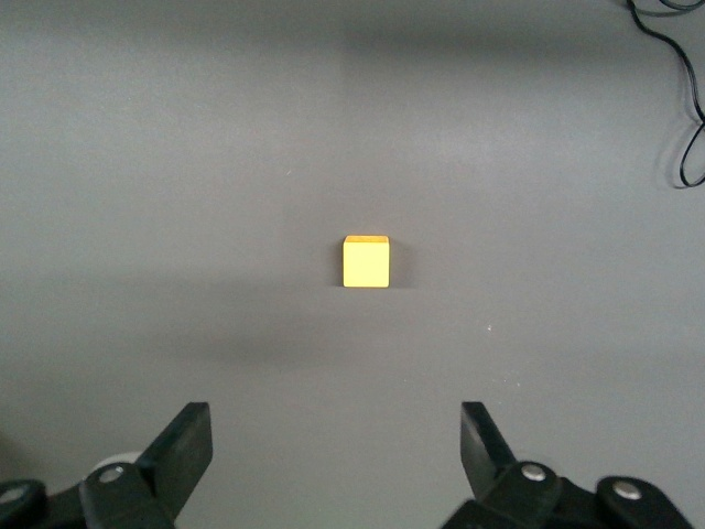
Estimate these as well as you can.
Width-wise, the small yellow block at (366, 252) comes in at 5.0 centimeters.
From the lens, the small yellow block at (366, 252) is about 46.8 centimeters away.
